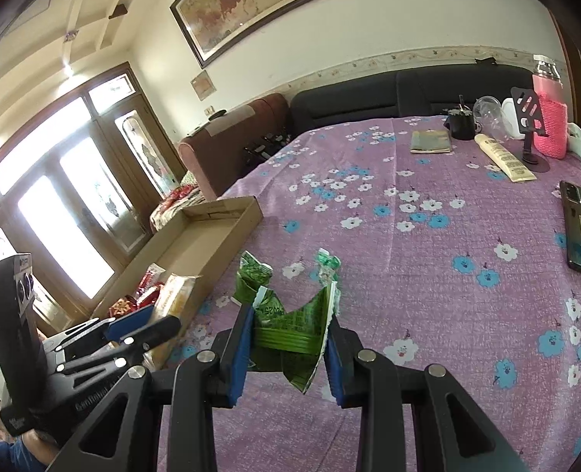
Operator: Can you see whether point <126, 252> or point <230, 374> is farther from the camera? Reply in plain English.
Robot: That would be point <126, 252>.
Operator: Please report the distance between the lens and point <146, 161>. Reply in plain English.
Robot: Looks like 274.7 cm.
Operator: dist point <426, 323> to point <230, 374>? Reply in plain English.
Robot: It comes to 15.4 cm.
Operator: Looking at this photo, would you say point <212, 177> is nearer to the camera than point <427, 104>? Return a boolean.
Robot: false
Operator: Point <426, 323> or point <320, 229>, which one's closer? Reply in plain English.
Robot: Point <426, 323>.
